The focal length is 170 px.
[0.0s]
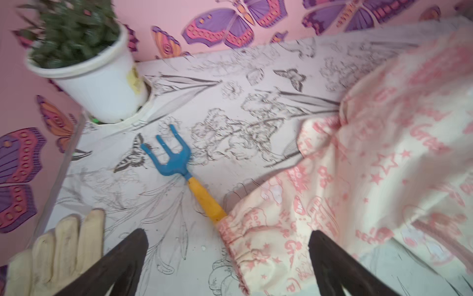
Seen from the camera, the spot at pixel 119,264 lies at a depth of 70 mm.
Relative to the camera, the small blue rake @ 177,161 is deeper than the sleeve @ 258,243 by 102 mm.
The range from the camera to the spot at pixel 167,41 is 498 mm.
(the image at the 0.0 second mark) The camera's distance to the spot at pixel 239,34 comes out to 502 mm.
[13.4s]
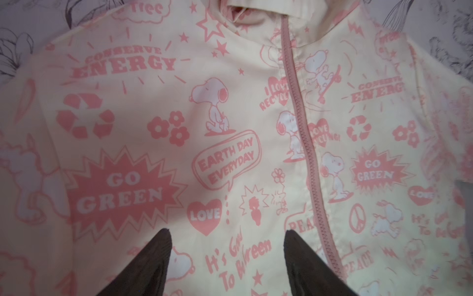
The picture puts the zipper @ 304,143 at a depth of 175 mm.
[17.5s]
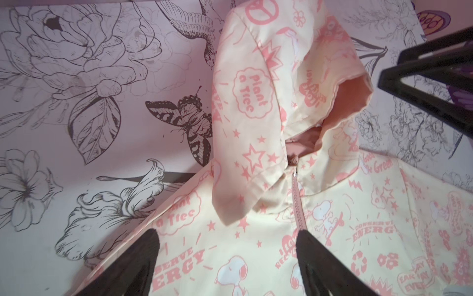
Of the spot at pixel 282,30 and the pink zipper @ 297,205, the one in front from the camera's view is the spot at pixel 282,30.
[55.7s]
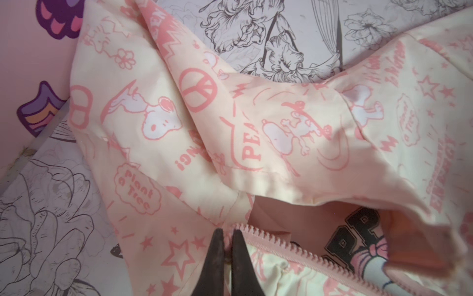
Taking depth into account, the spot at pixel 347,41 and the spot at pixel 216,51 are 158 mm apart.
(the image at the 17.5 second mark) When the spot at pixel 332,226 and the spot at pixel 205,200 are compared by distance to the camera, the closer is the spot at pixel 205,200.
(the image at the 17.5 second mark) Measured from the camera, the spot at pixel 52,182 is 149 mm away.
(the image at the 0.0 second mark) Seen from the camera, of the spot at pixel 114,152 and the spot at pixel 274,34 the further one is the spot at pixel 274,34.
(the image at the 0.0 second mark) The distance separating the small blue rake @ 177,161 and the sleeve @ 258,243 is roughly 194 mm.
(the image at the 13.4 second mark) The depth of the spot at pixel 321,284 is 63 mm.
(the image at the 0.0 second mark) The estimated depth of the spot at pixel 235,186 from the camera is 292 mm.
